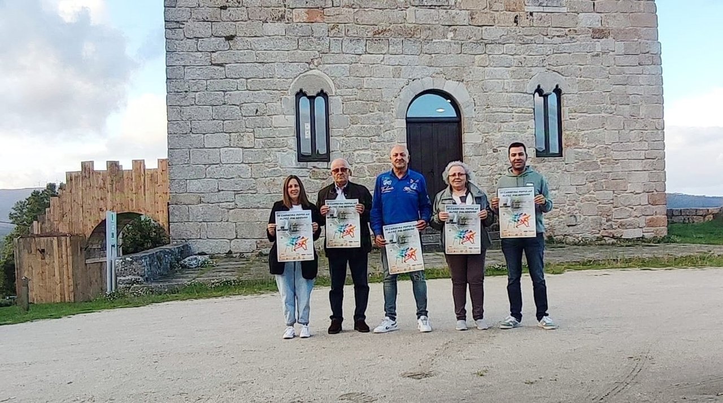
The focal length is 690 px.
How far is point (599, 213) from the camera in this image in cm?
1395

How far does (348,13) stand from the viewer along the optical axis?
13.1 m

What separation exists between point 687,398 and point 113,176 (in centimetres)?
1326

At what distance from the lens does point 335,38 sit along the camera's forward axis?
1312 cm

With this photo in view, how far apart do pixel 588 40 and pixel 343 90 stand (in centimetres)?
510

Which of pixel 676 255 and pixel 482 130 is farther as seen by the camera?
pixel 482 130

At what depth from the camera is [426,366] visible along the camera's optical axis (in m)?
4.65

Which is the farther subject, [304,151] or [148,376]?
[304,151]

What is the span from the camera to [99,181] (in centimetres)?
1490

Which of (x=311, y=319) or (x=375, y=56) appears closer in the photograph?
(x=311, y=319)

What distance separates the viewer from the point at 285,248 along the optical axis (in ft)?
19.3

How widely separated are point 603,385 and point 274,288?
220 inches

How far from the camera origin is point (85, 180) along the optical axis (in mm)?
14891

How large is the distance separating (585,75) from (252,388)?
11.5 m

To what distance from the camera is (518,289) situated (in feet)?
19.6

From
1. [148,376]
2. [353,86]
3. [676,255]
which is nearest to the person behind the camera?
[148,376]

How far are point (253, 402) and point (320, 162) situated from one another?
370 inches

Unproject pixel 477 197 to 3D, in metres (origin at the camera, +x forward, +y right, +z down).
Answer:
(5.96, 1.00, -0.03)

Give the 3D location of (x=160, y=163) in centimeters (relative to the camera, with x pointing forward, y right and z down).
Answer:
(1452, -425, -79)

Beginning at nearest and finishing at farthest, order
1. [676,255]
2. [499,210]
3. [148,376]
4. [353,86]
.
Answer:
[148,376] → [499,210] → [676,255] → [353,86]

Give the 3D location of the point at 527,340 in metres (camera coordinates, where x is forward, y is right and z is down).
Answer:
(5.35, 1.29, 1.08)

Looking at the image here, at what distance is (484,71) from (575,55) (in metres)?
1.95

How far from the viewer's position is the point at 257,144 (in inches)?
511
